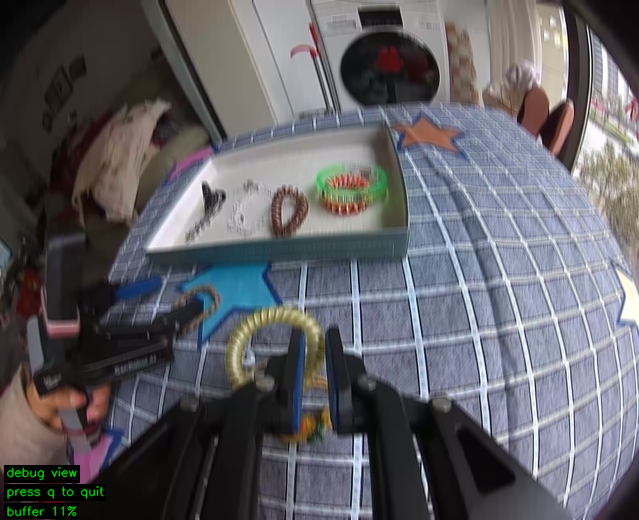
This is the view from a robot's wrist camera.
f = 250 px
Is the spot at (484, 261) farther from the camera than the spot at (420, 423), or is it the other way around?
the spot at (484, 261)
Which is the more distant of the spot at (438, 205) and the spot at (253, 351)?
the spot at (438, 205)
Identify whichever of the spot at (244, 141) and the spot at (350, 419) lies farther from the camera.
the spot at (244, 141)
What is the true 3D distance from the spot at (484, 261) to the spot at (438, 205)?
7.7cm
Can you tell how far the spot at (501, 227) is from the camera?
18.2cm
